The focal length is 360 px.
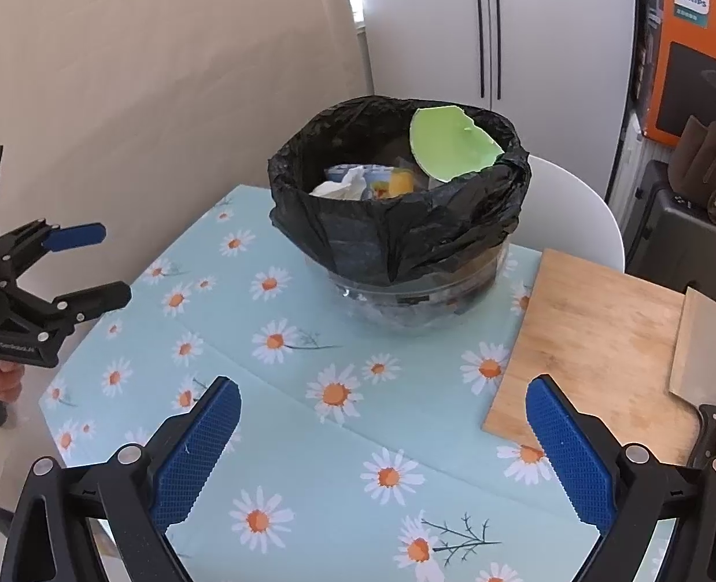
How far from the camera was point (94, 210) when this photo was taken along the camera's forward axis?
0.48 meters

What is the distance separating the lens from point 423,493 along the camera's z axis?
0.28 meters

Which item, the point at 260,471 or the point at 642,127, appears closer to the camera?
the point at 260,471

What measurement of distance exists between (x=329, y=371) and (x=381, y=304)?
101 mm

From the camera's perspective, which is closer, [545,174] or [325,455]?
[325,455]

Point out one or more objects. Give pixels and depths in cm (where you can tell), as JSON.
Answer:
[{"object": "cleaver", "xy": [697, 358]}, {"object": "broken green plate", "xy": [451, 142], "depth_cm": 28.4}, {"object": "wooden cutting board", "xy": [611, 347], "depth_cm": 30.5}]

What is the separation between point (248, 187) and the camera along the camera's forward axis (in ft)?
2.25

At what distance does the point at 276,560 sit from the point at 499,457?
22.7 centimetres

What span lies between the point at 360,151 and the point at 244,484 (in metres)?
0.41

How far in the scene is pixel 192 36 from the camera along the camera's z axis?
50.3 cm

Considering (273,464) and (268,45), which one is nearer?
(273,464)

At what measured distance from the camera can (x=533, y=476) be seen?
0.858 ft

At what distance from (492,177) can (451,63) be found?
1163mm

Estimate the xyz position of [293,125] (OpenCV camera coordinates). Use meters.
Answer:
(-0.168, -0.415, 0.824)

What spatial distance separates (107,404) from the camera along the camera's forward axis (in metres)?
0.39

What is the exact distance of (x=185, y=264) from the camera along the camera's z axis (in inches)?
21.81

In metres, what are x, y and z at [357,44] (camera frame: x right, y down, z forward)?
(-0.014, -0.941, 1.127)

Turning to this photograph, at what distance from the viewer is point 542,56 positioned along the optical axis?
0.88 m
